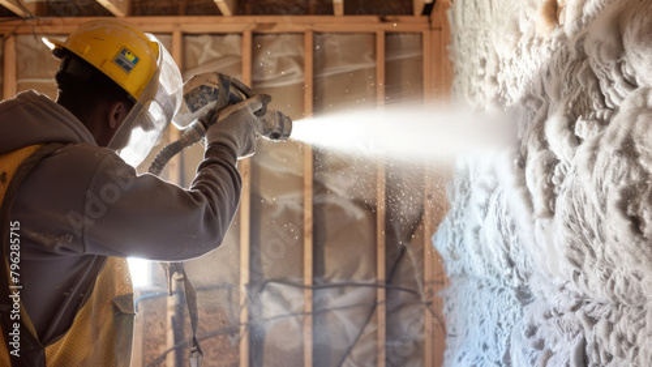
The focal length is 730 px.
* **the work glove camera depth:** 5.6 ft
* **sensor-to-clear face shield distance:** 5.5 ft
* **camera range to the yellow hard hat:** 5.2 ft
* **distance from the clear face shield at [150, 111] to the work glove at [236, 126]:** 0.7 ft
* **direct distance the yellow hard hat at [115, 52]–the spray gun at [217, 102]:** 0.9 ft
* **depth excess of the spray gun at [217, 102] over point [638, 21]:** 1.5 ft
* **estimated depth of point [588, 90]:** 4.8 ft
